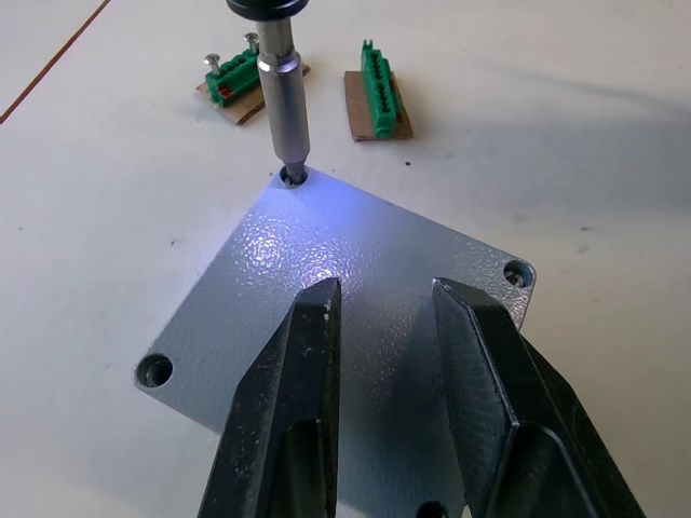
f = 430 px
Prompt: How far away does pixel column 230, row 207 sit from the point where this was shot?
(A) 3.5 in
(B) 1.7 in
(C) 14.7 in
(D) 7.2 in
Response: (D)

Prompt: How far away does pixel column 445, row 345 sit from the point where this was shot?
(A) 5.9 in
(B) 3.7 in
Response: (B)

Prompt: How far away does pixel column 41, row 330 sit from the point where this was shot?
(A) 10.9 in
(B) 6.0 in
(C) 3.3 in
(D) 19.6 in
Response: (B)

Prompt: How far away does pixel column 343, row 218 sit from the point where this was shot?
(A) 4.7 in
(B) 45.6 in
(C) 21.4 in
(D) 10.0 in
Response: (A)

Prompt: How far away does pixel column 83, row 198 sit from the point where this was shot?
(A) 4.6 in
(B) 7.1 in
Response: (B)

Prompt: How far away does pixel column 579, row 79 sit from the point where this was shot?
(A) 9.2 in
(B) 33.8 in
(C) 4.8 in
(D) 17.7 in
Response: (A)

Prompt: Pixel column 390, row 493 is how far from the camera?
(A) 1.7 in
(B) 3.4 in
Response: (B)

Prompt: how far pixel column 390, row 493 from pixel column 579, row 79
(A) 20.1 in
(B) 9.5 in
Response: (B)

